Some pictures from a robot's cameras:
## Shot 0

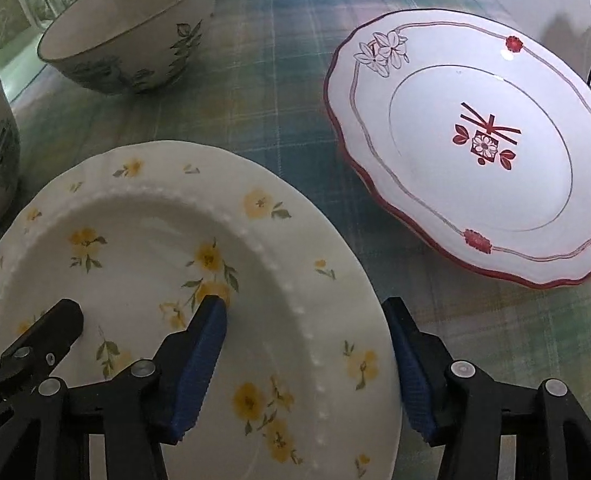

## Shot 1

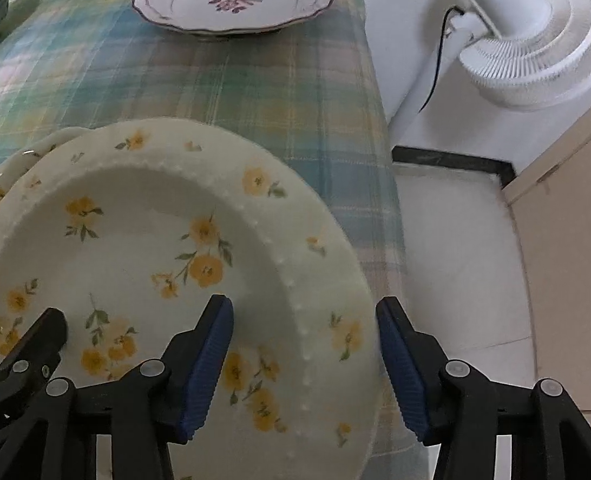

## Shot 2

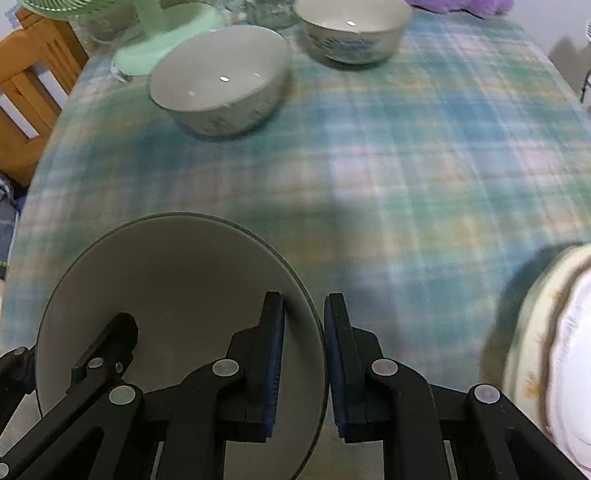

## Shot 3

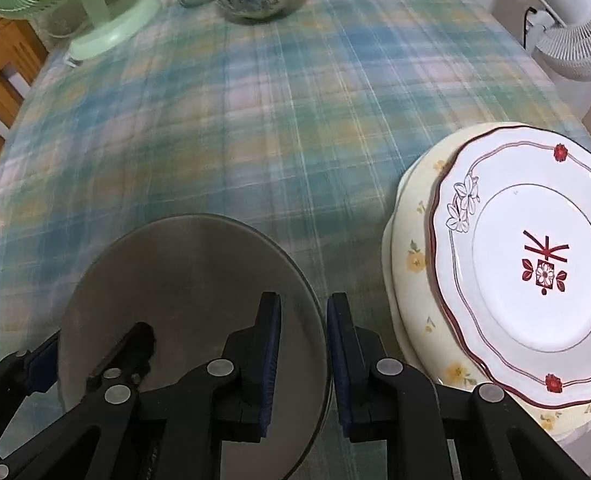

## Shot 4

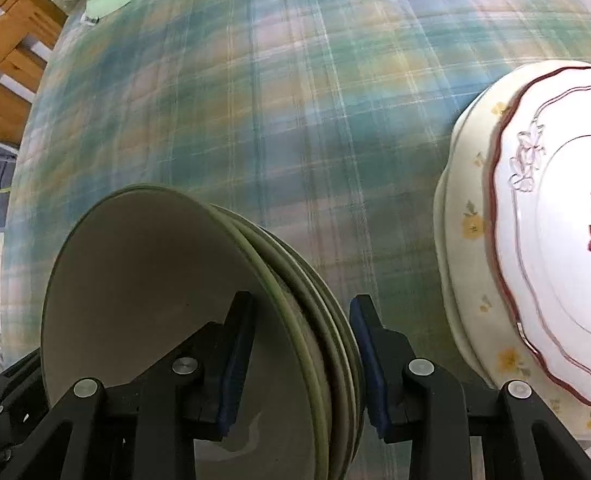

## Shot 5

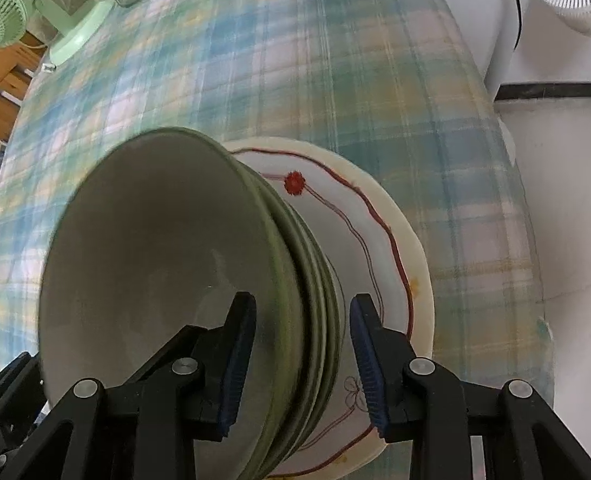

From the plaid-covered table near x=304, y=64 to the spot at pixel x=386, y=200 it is 0.16 meters.
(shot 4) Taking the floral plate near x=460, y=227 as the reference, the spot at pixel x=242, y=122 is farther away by 0.09 meters.
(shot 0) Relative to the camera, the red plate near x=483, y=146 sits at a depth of 0.15 meters.
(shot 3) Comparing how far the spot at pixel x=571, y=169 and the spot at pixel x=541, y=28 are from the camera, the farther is the spot at pixel x=541, y=28.
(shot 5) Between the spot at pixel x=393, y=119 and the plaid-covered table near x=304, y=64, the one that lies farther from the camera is the plaid-covered table near x=304, y=64.
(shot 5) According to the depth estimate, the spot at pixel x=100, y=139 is 0.31 meters from the camera.
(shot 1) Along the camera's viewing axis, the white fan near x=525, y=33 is 0.33 meters out.
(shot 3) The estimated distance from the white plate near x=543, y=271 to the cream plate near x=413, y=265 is 0.10 meters.
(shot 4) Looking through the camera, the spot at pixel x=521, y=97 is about 0.12 meters away.
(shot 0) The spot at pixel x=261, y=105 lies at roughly 0.18 meters from the camera.
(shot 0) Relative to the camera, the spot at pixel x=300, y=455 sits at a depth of 0.09 meters.
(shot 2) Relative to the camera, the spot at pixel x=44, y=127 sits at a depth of 0.59 meters.
